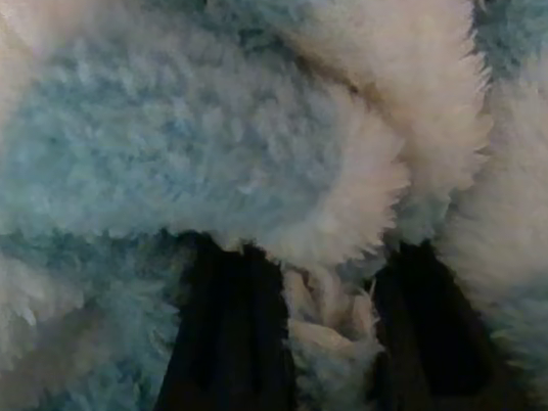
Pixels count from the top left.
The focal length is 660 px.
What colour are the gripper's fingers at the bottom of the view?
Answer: Black.
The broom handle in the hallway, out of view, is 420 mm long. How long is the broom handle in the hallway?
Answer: The broom handle in the hallway is 420 mm long.
Checking: how far is point [429, 52] from my camera right now?
Answer: about 87 mm
Can you estimate how far point [356, 24] is from the fluffy blue-and-white striped cloth at [181, 127]?
Answer: about 26 mm
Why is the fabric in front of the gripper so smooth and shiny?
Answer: It isn't; it's fluffy and matte.
Find the real distance, not the image one, between point [425, 223] and point [302, 268].
Answer: about 19 mm
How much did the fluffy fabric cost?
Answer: Can't tell from the photo.
